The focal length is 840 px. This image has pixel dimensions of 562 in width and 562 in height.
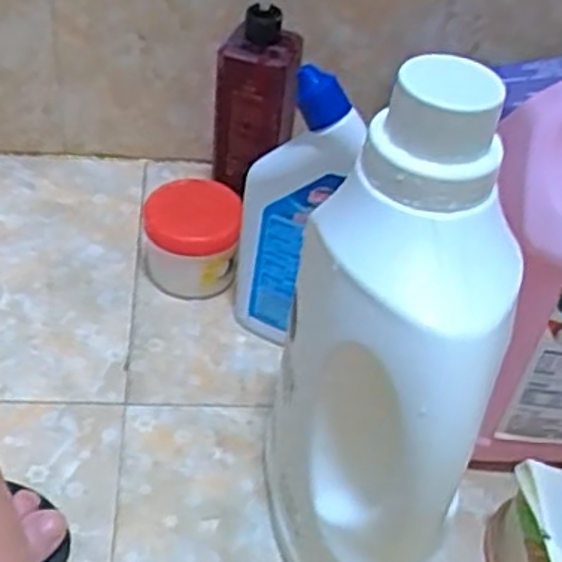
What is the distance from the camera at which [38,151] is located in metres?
0.810

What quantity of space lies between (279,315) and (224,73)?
0.206 metres

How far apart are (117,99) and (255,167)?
242 mm

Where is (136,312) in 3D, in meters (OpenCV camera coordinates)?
(-0.118, 0.025, 0.678)

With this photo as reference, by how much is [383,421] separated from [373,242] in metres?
0.086

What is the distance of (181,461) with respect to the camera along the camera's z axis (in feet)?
1.902

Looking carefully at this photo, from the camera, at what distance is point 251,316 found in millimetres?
666

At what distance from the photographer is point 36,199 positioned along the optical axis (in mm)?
766

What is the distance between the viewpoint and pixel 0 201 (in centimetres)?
75.8

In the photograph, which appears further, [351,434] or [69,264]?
[69,264]

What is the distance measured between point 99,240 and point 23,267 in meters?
0.071

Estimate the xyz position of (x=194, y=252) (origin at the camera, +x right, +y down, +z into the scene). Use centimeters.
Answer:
(-6.8, -2.2, 65.8)

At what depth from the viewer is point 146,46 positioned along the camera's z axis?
749 millimetres

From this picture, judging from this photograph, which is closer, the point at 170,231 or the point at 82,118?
the point at 170,231

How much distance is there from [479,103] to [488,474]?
32.4 cm

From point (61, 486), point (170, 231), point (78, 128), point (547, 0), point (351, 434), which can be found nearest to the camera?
point (351, 434)

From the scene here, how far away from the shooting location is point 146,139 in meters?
0.810

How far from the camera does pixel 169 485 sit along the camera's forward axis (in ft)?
1.854

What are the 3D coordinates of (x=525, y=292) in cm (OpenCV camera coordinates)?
(13.7, 0.7, 47.4)

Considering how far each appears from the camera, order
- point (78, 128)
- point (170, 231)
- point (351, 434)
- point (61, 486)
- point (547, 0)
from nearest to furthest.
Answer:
point (351, 434)
point (61, 486)
point (170, 231)
point (547, 0)
point (78, 128)

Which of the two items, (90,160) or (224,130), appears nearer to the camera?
(224,130)

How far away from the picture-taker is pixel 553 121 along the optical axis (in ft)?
1.492

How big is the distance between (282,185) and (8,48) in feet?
1.051
